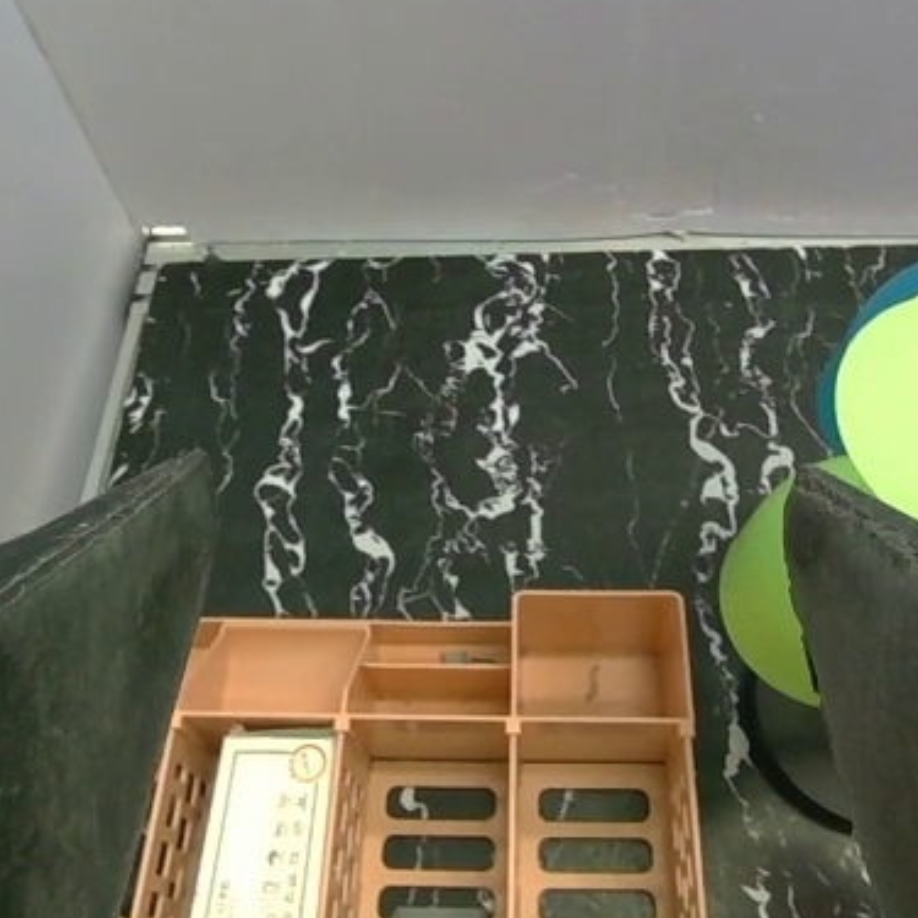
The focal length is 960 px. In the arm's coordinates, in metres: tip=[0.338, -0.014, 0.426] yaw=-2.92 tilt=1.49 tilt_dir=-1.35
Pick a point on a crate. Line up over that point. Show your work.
Crate: pixel (554, 848)
Spot straight below the gripper: (509, 845)
Error right in the picture ≈ 0.023 m
Error up in the picture ≈ 0.011 m
Picture right, in the arm's axes = (cos(yaw), sin(yaw)) = (cos(-2.92), sin(-2.92)) = (-0.976, -0.220)
Picture up, in the arm's axes = (-sin(yaw), cos(yaw)) = (0.220, -0.976)
Move = error right × picture right + error up × picture up = 0.023 × (-0.976, -0.220) + 0.011 × (0.220, -0.976) = (-0.020, -0.016) m
Goal = tip + move = (0.338, -0.014) + (-0.020, -0.016) = (0.318, -0.030) m
Length of the move = √((-0.020)² + (-0.016)²) = 0.026 m
Lined up before moving (within 0.02 m)? 0.026 ≥ 0.02, so no
